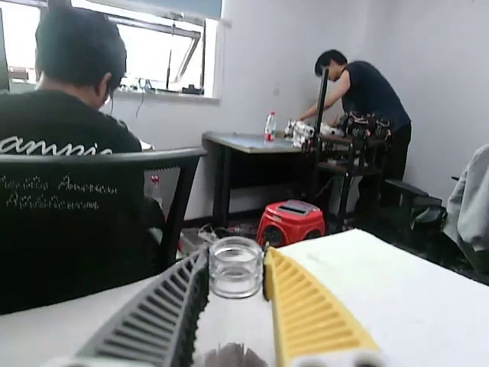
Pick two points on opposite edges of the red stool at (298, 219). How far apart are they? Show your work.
Physical span ≈ 31.7 cm
Endpoints: (258, 229), (321, 214)
Apparent span = √((321 - 258)² + (229 - 214)²) = 65 px
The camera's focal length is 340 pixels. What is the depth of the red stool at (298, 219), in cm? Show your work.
Depth = focal length × physical span / apparent span = 340 × 31.7 / 65 = 165.8 cm
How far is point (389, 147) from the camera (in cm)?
201.3
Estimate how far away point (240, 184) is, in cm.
225.7
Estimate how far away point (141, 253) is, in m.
0.630
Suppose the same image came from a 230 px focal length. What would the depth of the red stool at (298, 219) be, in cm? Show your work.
Depth = focal length × physical span / apparent span = 230 × 31.7 / 65 = 112.2 cm
